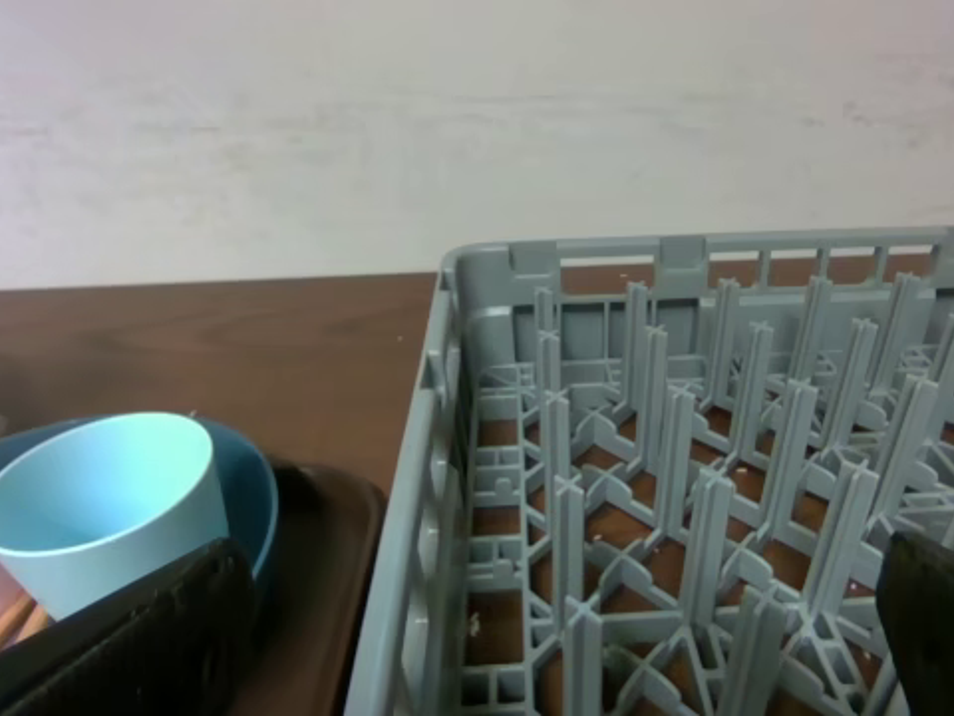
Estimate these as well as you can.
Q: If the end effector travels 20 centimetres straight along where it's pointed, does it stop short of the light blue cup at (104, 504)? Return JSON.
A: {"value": false}
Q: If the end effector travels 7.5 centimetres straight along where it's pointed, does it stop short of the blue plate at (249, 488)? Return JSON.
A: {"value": true}
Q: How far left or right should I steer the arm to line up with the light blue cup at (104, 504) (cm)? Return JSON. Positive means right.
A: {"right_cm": -18.9}
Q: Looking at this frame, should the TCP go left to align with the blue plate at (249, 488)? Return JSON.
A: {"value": true}
